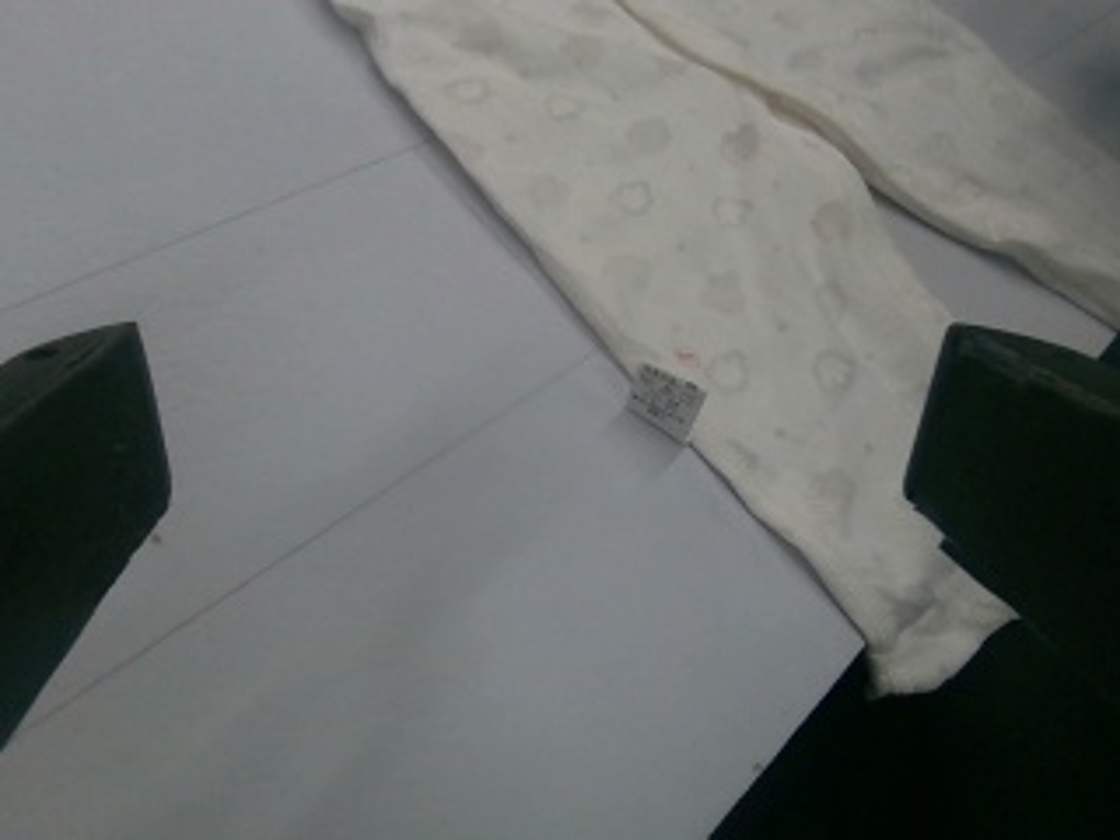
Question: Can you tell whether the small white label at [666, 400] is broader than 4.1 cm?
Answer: No.

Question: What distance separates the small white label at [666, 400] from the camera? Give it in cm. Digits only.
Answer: 20.6

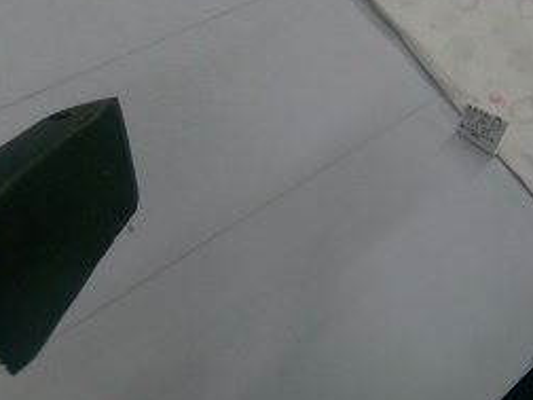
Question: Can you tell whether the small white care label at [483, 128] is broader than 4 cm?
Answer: No.

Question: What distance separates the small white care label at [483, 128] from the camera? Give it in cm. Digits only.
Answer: 19.7

